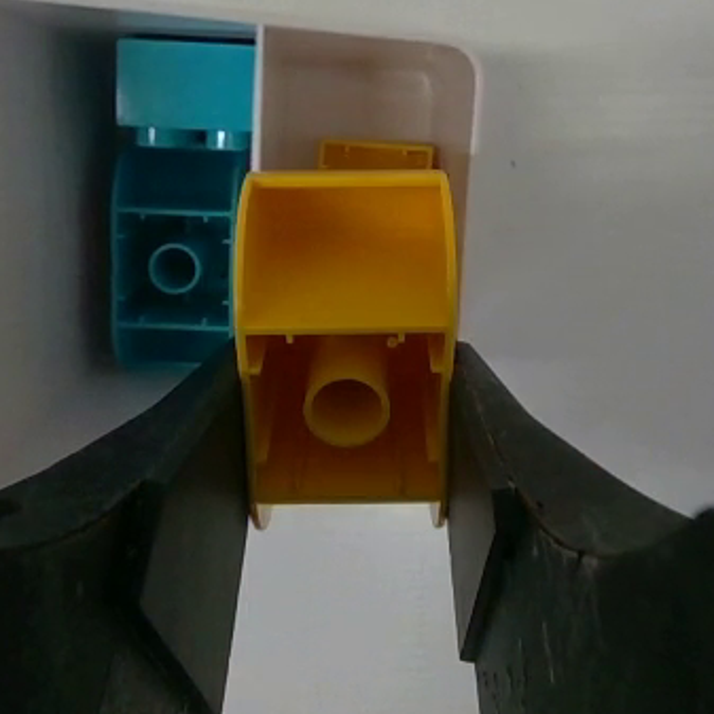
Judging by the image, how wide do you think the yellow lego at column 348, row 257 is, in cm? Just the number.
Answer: 3.3
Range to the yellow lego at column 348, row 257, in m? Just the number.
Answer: 0.132
